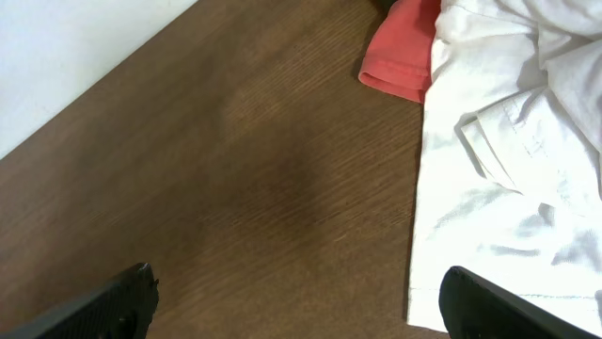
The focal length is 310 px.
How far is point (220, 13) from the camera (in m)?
0.279
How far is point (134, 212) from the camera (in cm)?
26.7
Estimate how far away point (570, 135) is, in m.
0.152
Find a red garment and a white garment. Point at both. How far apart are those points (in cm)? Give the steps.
Red garment: pixel (396, 66), depth ≈ 20.3 cm
White garment: pixel (513, 132), depth ≈ 16.5 cm
Gap across the image ≈ 7.1 cm
Depth gap = 20.3 − 16.5 = 3.8 cm
Total distance = √(gap across the image² + depth gap²) = √(7.1² + 3.8²) = 8.1 cm
